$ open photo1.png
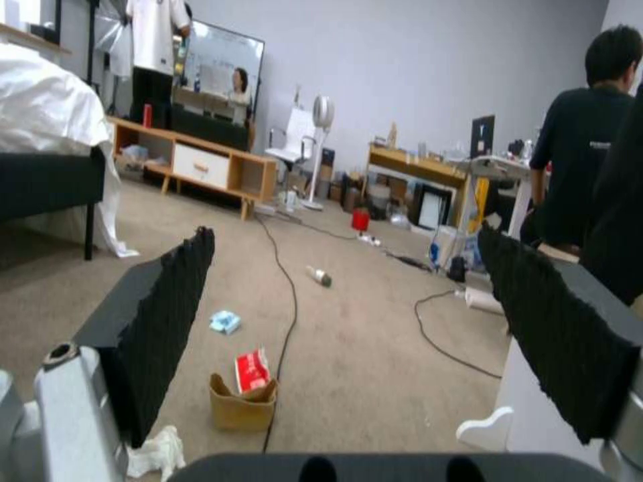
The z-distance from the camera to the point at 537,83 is 16 feet.
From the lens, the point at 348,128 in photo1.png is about 17 feet away.
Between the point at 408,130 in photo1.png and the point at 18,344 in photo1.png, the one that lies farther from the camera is the point at 408,130 in photo1.png.
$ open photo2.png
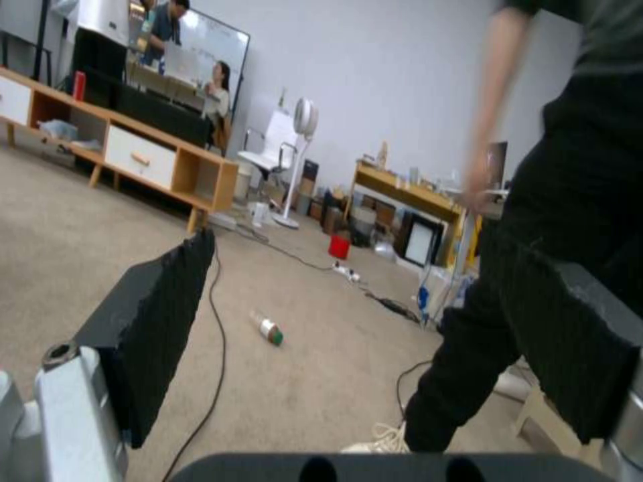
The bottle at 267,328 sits 4 feet from the camera.
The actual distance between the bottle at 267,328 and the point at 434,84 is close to 14 feet.
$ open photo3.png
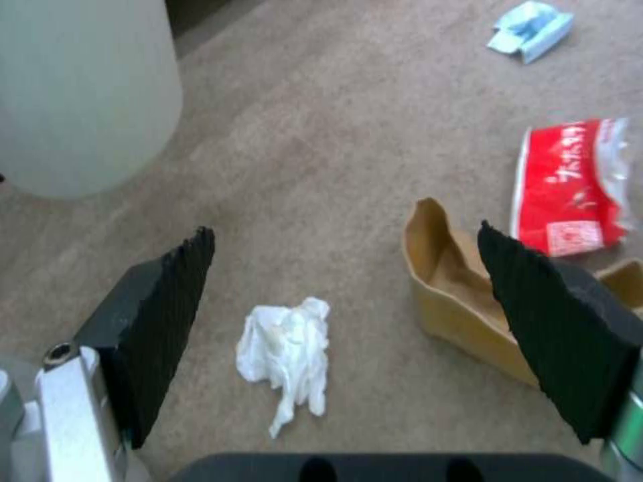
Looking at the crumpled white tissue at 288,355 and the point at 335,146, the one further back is the point at 335,146.
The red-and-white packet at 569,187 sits 1 foot from the camera.
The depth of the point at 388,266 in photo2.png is 11 feet.
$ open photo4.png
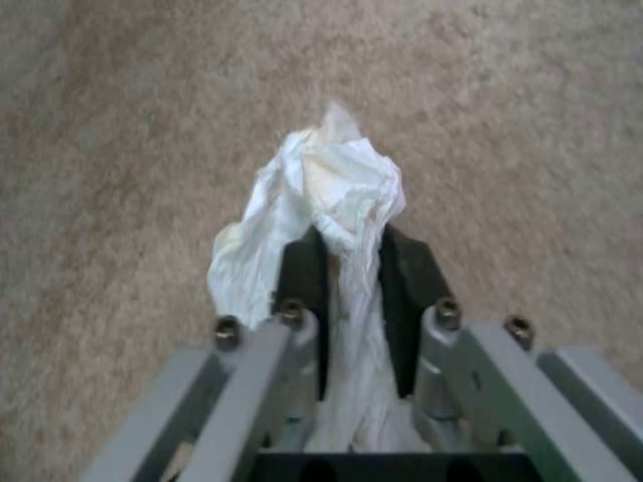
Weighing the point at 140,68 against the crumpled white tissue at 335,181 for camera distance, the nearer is the crumpled white tissue at 335,181.
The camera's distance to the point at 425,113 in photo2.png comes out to 15 feet.
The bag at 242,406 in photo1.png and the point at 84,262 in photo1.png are 3 feet apart.
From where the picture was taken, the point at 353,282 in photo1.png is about 6 feet away.
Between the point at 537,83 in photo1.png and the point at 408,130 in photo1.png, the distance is 6 feet.
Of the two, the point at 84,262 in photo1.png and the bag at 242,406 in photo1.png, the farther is the point at 84,262 in photo1.png.
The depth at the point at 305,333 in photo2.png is 5 feet.
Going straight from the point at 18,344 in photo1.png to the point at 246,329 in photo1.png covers 2 feet.
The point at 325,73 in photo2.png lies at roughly 15 feet from the camera.
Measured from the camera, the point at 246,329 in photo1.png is 4 feet away.
